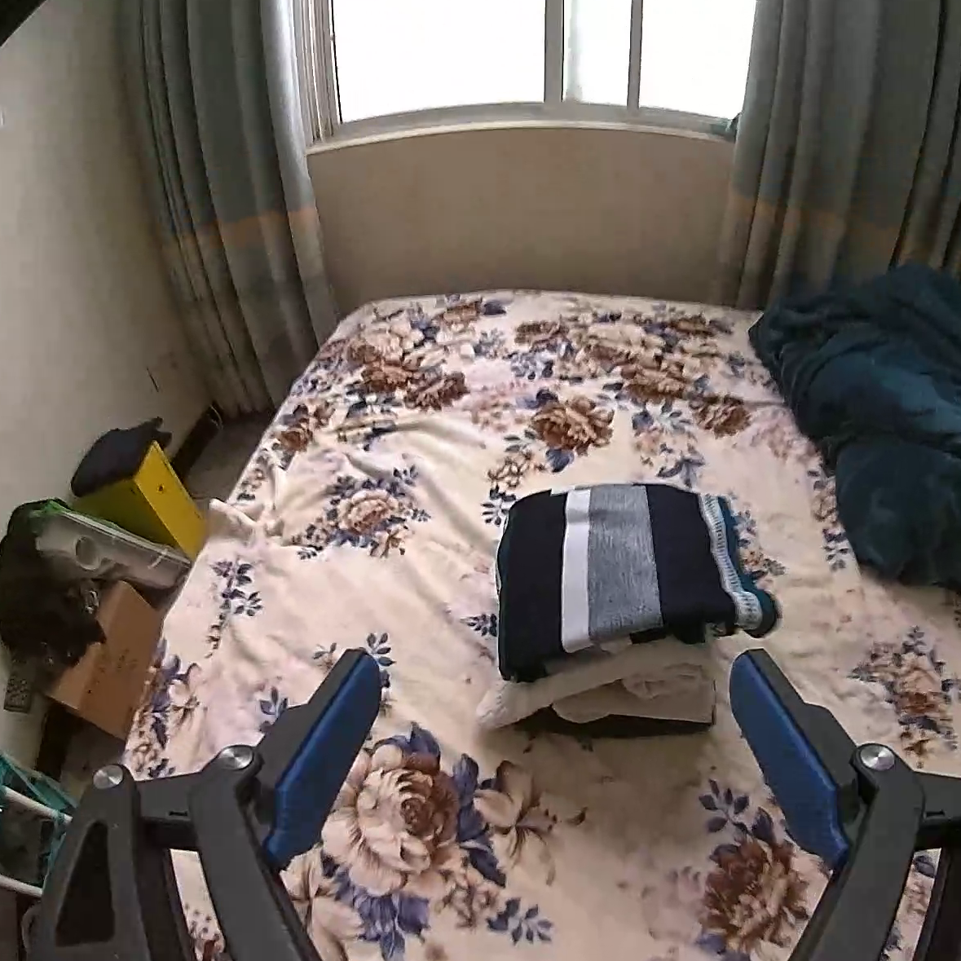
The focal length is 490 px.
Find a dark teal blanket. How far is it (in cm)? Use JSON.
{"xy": [954, 397], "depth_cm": 66.3}
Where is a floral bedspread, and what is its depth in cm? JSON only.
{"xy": [509, 872], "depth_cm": 45.3}
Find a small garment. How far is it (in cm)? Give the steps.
Position in the image: (605, 563)
Endpoints: (499, 593), (737, 546)
Size in pixels = √((737 − 499)² + (593 − 546)²) = 243 px
Actual size ≈ 27.8 cm
Depth = focal length × actual size ÷ size in pixels = 490 × 27.8 ÷ 243 = 56.1 cm
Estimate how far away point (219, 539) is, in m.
0.794
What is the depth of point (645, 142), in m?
1.100
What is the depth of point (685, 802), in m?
0.509
